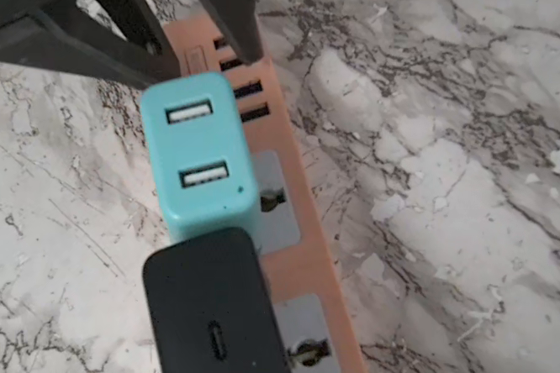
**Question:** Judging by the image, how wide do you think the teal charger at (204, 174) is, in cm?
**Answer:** Approximately 2.5 cm

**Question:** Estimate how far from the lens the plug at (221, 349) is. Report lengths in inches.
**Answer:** Approximately 5.1 in

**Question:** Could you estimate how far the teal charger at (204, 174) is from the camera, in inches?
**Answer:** Approximately 5.7 in

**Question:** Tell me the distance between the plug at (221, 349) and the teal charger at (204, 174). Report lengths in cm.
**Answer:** Approximately 4.2 cm

